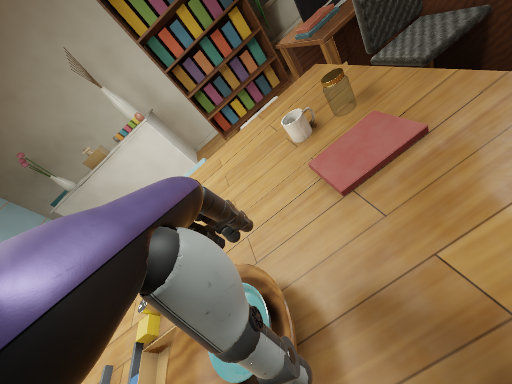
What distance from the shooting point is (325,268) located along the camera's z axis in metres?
0.463

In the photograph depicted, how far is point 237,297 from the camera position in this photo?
13.5cm

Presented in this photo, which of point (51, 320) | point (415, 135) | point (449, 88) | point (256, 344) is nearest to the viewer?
point (51, 320)

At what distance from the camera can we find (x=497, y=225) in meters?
0.338

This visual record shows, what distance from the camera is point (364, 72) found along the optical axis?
32.78 inches

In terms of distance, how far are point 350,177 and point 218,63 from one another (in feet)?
10.344

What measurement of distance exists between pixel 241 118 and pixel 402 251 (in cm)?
339.8

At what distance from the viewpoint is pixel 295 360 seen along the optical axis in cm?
17.4

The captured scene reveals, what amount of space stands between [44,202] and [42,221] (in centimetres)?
117.1

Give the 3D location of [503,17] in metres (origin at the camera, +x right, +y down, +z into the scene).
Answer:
(1.211, -0.854, 0.999)

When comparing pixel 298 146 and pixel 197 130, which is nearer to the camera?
pixel 298 146

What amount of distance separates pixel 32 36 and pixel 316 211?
170.41 inches

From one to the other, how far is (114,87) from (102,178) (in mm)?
1452

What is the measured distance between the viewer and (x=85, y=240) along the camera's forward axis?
0.277 ft

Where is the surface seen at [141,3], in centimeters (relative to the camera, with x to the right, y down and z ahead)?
(-136.7, -225.1, 243.8)

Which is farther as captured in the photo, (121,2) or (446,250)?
(121,2)

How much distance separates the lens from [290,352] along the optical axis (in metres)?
0.174

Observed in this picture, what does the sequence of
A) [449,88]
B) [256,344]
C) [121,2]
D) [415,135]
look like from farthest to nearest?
1. [121,2]
2. [449,88]
3. [415,135]
4. [256,344]

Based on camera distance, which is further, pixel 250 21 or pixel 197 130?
pixel 197 130

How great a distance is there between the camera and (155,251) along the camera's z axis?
11.1 cm

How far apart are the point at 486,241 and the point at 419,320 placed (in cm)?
17.0

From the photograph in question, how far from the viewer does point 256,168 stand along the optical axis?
891 millimetres

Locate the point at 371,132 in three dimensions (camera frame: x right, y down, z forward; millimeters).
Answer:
(332, -171, 586)
